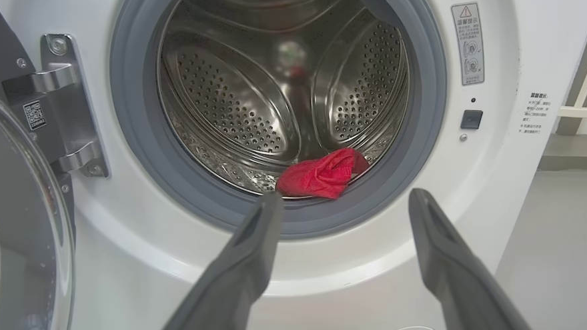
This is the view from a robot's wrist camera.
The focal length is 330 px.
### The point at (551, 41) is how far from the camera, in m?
about 0.279 m

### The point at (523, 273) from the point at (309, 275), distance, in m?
about 0.599 m

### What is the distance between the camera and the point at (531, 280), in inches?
about 27.3 in

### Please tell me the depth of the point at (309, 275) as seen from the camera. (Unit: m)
about 0.442 m

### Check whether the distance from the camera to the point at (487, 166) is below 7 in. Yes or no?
no

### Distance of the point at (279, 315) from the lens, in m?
about 0.451 m

